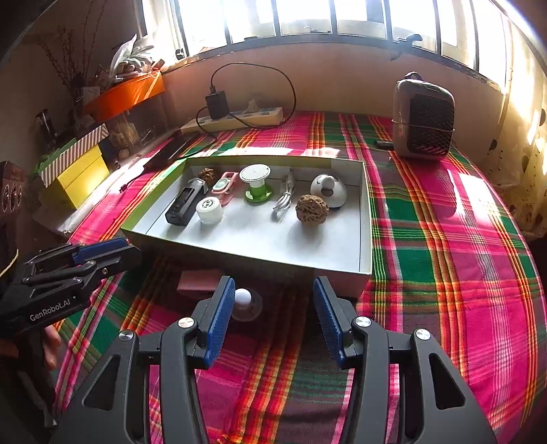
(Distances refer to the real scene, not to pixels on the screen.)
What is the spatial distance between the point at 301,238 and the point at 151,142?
1.887 ft

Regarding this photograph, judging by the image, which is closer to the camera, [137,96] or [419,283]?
[419,283]

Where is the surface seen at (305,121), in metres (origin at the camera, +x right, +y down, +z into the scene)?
(0.075, -0.244, 0.428)

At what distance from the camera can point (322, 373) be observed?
0.113 m

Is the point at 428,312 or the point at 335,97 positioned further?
the point at 335,97

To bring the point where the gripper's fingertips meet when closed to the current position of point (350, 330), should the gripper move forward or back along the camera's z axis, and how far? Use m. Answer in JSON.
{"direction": "back", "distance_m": 0.057}

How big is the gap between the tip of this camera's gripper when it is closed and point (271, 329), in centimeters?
3.8

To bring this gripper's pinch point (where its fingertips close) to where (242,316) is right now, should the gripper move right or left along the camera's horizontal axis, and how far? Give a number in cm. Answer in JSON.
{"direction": "left", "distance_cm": 2.2}

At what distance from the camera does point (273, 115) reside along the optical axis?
1.341 feet

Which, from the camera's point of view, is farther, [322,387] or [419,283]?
[419,283]

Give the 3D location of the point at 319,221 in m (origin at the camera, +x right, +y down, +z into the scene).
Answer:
(0.044, -0.007, 0.189)

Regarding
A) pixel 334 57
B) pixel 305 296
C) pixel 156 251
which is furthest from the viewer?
pixel 334 57

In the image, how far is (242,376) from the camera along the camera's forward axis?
0.117 m

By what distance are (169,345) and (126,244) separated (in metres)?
0.154

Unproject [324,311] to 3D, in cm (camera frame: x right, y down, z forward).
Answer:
(2.5, 3.9, 9.2)

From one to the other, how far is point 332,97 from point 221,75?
310mm

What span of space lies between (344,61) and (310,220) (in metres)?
0.457

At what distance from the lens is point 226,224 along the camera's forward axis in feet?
0.723

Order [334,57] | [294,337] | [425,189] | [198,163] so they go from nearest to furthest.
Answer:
[294,337], [425,189], [198,163], [334,57]

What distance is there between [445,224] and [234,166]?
275mm

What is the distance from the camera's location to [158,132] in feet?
1.790

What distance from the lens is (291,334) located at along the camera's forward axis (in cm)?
13.6

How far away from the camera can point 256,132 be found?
0.408m

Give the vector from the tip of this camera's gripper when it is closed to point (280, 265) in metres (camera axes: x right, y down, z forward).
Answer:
(0.005, -0.012, 0.009)

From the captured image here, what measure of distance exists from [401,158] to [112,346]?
0.390 meters

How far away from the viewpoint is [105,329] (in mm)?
143

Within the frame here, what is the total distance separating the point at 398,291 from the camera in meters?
0.144
